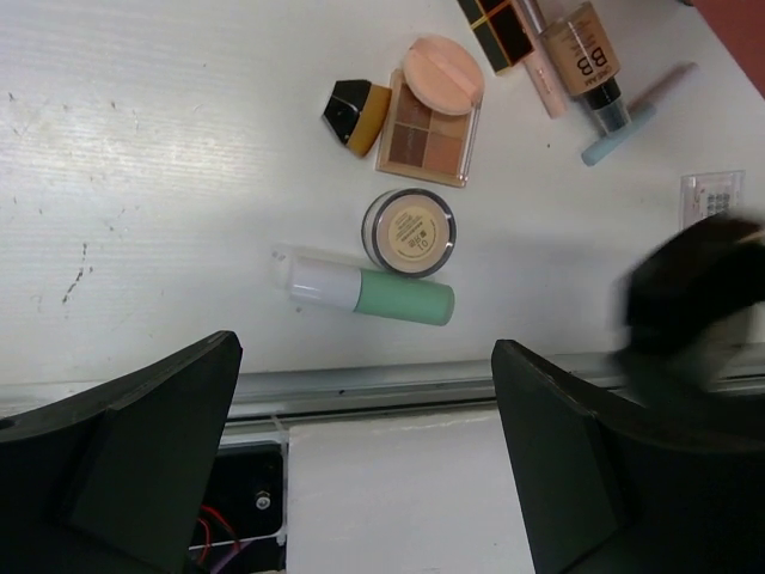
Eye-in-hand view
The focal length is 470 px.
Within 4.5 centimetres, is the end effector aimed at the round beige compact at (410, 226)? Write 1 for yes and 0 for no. 0
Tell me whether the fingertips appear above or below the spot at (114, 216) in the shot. Below
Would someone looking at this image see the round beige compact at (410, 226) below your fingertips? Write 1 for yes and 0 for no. 0
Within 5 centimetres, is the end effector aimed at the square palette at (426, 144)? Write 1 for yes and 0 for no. 0
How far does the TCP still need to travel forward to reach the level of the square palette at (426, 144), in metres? Roughly 0.208 metres
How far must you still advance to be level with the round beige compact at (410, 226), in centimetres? Roughly 15.4 centimetres
